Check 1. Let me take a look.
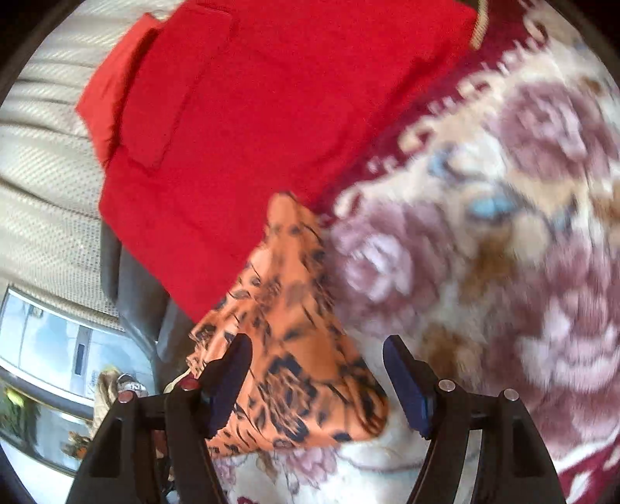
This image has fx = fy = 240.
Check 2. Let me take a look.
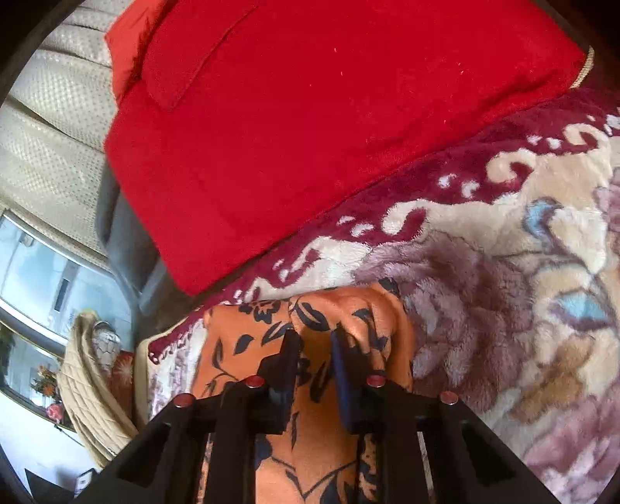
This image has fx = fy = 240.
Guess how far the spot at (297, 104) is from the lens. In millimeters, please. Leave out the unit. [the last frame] 238
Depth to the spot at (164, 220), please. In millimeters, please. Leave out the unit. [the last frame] 415
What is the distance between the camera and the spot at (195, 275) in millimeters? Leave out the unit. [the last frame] 453
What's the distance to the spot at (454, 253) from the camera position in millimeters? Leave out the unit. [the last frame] 146
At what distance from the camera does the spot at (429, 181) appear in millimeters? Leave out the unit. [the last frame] 189
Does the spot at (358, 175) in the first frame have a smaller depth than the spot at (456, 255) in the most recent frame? no
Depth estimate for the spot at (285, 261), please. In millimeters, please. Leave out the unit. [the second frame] 280
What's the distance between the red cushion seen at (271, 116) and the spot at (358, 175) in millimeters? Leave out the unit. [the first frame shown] 180
